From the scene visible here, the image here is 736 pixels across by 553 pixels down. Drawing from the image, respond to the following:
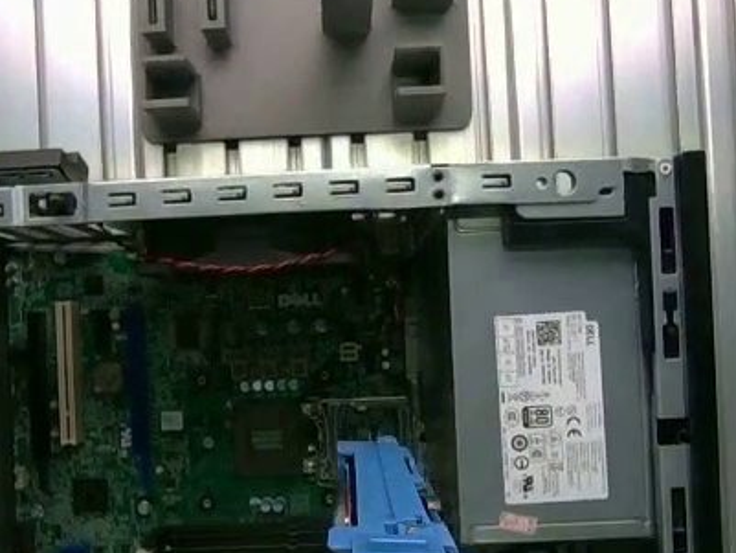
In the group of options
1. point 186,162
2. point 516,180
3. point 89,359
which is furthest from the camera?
point 186,162

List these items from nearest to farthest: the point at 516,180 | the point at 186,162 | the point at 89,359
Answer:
the point at 516,180 < the point at 89,359 < the point at 186,162

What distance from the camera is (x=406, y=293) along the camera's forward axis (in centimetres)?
44.0

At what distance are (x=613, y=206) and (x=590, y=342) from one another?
55 millimetres

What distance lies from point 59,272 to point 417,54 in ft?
0.821

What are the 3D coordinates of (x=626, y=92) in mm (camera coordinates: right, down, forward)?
(164, -116, 473)

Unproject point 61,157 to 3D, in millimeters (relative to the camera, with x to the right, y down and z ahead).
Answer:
(-130, -50, 305)

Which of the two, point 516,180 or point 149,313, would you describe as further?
point 149,313

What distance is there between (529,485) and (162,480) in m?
0.236

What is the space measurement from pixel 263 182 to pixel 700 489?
21.0 centimetres

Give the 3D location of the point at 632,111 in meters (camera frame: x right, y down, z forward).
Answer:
(0.167, -0.104, 0.472)

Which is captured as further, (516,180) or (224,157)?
(224,157)

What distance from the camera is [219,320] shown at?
0.436 meters

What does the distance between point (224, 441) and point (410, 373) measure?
0.119 metres

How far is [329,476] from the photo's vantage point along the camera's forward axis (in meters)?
0.428

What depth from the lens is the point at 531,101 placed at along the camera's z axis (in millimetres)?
471

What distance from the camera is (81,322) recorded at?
43.1 centimetres

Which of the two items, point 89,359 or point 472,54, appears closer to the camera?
point 89,359

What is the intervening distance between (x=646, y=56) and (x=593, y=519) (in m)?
0.311

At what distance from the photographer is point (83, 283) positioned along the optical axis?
1.425 feet

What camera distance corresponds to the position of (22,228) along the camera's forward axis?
28.8 centimetres

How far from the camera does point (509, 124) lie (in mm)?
470

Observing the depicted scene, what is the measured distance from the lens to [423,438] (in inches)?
16.13
